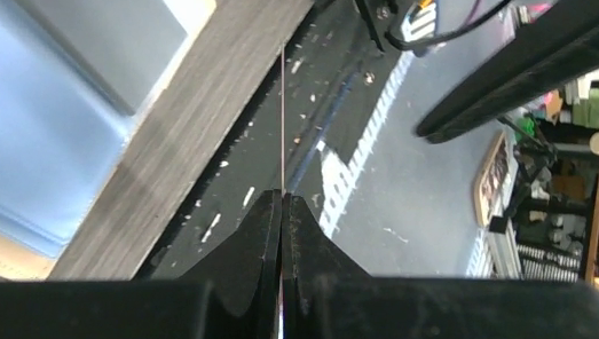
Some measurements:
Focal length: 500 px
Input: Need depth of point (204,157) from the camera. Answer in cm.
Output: 26.3 centimeters.
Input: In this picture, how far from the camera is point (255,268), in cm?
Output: 8.6 centimeters.
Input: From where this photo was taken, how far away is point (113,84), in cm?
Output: 20.3 centimeters.
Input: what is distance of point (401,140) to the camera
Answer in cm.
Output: 46.6 centimeters.
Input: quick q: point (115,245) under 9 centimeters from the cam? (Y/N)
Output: N.
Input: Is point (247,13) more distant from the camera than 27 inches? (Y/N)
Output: N.
